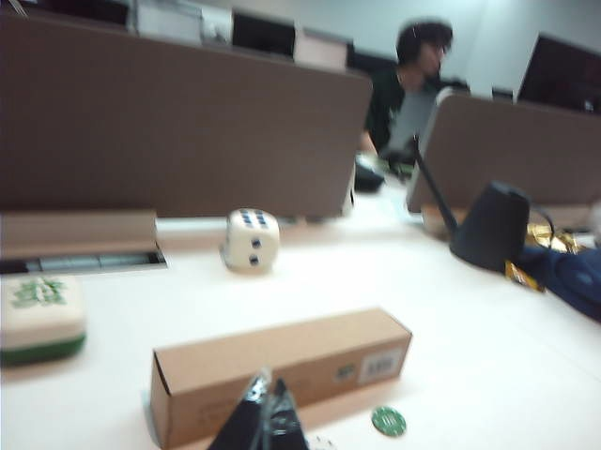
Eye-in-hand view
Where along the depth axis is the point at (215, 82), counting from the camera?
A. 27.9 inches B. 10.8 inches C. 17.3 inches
A
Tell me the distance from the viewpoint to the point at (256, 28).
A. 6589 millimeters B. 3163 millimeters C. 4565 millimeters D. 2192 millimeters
B
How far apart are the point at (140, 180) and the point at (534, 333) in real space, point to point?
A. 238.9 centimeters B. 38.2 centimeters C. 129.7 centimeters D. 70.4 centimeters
D
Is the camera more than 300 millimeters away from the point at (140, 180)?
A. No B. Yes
B
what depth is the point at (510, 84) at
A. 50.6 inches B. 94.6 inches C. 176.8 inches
C
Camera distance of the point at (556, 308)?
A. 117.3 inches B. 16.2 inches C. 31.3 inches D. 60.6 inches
C
